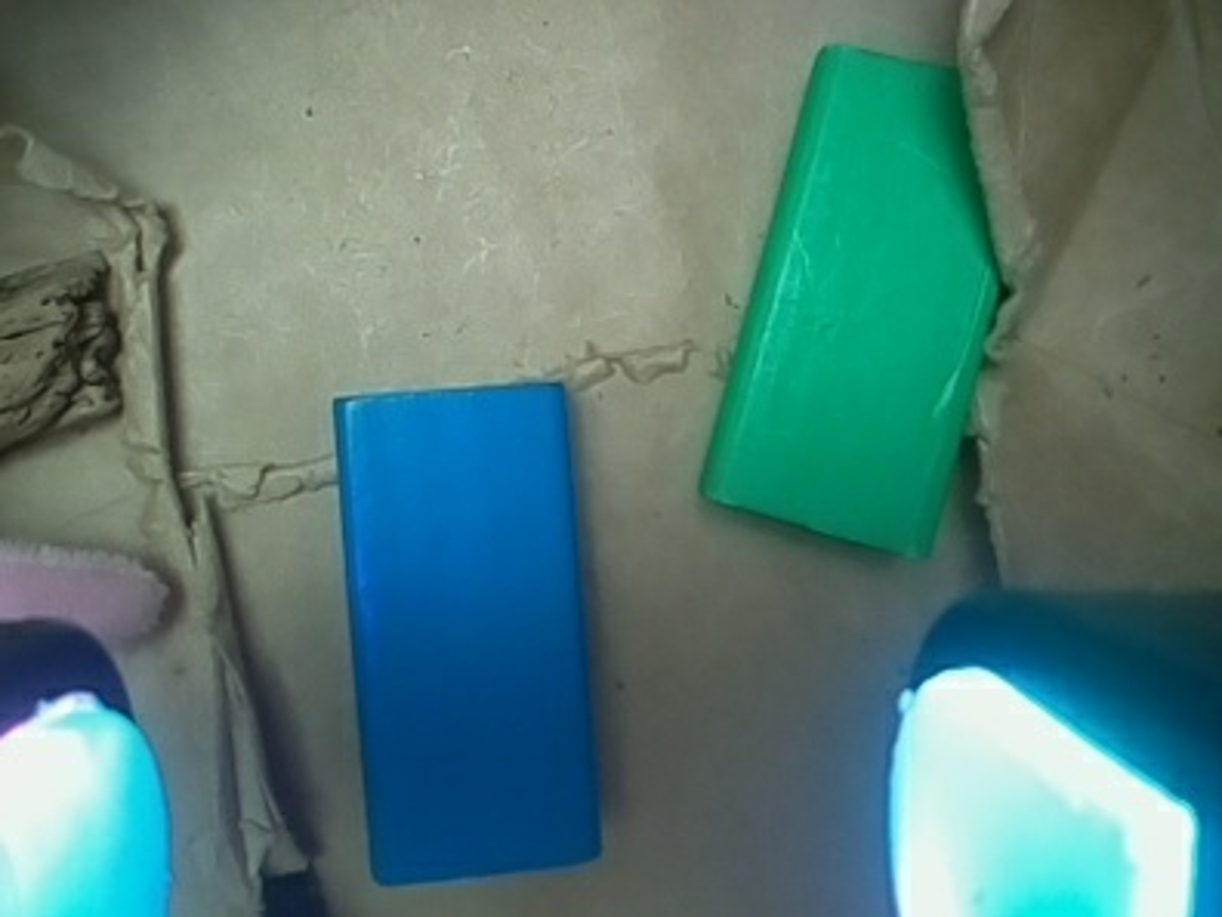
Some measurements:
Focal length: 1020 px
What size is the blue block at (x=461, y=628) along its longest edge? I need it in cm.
6.0 centimeters
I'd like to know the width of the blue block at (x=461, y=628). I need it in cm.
3.0 centimeters
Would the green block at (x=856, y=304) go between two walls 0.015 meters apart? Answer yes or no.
no
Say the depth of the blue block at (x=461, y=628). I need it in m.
0.126 meters
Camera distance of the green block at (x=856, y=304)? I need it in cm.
12.6 centimeters
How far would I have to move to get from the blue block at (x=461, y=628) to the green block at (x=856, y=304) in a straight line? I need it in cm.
6.4 centimeters
